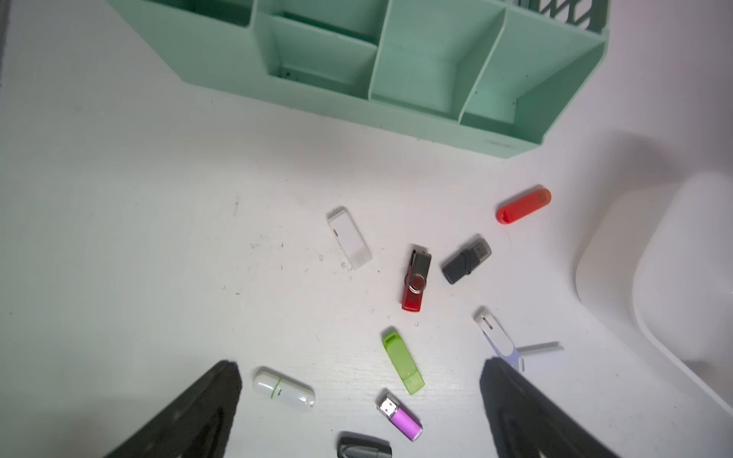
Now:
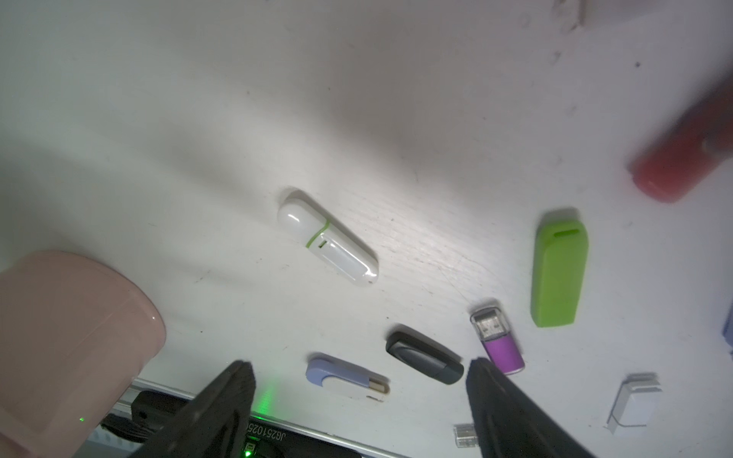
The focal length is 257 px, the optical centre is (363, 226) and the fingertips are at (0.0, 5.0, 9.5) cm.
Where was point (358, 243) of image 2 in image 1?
[299, 384]
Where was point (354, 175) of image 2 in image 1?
[288, 348]
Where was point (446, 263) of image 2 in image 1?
[349, 377]
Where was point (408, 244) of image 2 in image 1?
[326, 374]
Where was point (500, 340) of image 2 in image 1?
[397, 413]
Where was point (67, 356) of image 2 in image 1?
out of view
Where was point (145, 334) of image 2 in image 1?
out of view
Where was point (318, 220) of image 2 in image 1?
[274, 379]
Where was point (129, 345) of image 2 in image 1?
out of view
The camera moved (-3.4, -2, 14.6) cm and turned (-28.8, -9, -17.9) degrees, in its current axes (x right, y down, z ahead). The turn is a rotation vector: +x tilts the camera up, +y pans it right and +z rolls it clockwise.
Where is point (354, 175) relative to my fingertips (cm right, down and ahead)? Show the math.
Same point in image 1: (288, 348)
Lens distortion: small, but non-square pixels can throw off triangulation
Depth ≈ 11.2 cm
Right of the camera = (x - centre x) · depth / focal length = (354 - 363) · 11.2 / 257 = -0.4 cm
Down from the camera = (y - centre y) · depth / focal length = (175 - 226) · 11.2 / 257 = -2.2 cm
From the fingertips = (right, down, depth) - fingertips = (-0.4, -2.2, 11.2) - (0.0, 5.0, 9.5) = (-0.4, -7.2, 1.7) cm
Between the fingers? no
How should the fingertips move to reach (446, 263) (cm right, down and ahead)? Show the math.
Same point in image 1: (349, 377)
Lens distortion: small
With the camera's turn undone = (349, 377) rotated by (28.8, 9, 17.9) degrees = (368, 231)
Shift in x = 368 - 446 = -78 px
Pixels from centre = 368 - 363 = 5 px
Depth = (focal length · move right - pixels from centre · move ahead) / shift = (257 · (-3.4) - 5 · 14.6) / (-78) = (-873.8 - 73) / (-78) = -946.8 / (-78) = 12.1 cm
Right of the camera = (x - centre x) · depth / focal length = (446 - 363) · 12.1 / 257 = 3.9 cm
Down from the camera = (y - centre y) · depth / focal length = (263 - 226) · 12.1 / 257 = 1.7 cm
From the fingertips = (right, down, depth) - fingertips = (3.9, 1.7, 12.1) - (0.0, 5.0, 9.5) = (3.9, -3.3, 2.6) cm
Between the fingers? no
